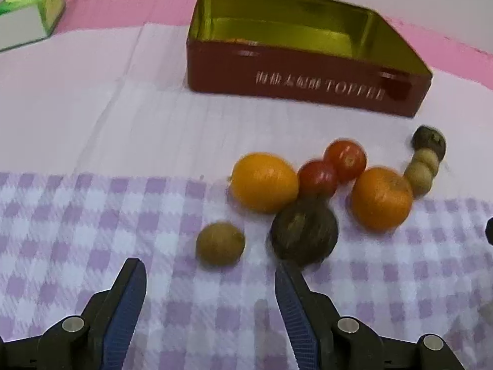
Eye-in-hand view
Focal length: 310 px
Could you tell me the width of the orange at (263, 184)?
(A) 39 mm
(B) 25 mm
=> A
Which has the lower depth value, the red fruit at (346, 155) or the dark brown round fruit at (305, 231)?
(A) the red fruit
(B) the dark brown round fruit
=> B
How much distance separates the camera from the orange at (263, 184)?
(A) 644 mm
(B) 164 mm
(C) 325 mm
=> B
